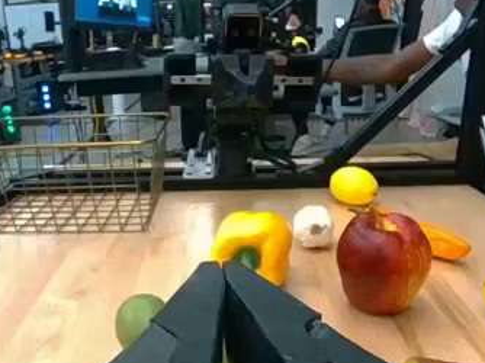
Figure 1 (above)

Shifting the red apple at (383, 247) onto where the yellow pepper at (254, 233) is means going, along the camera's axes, 9.5 centimetres to the left, 0.9 centimetres up and 5.4 centimetres forward.
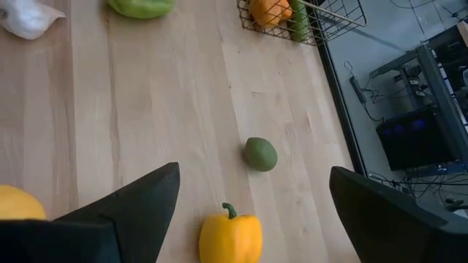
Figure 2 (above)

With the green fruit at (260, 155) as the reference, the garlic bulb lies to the left in the picture.
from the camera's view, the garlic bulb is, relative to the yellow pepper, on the left.
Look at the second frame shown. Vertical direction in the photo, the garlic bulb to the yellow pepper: down.
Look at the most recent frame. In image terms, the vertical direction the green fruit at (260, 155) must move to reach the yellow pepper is down.
